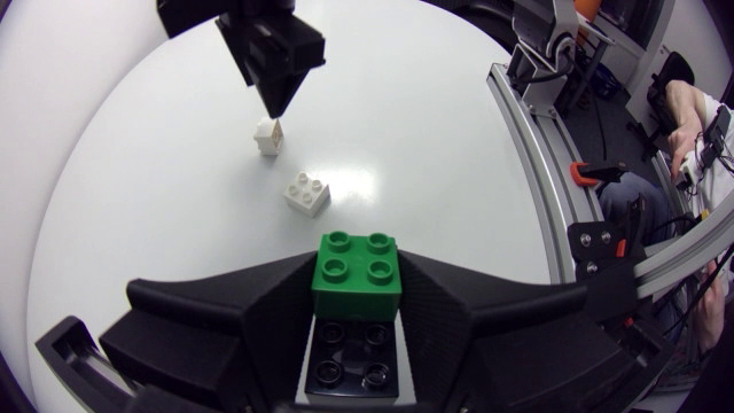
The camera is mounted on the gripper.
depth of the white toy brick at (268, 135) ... 25.7 cm
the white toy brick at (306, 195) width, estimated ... 3.5 cm
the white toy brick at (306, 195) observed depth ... 23.3 cm
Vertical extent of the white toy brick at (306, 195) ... 2.2 cm
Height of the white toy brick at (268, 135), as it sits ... 3.3 cm
